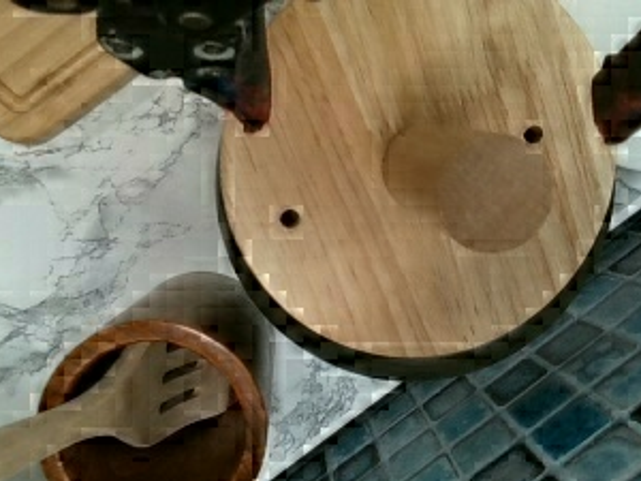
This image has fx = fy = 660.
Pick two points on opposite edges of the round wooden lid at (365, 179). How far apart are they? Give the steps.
Actual size ≈ 14.3 cm
Endpoints: (221, 179), (612, 179)
Size in pixels = 612 - 221 = 391 px
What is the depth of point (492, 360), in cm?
26.6
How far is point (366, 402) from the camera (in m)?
0.413
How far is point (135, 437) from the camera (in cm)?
30.1
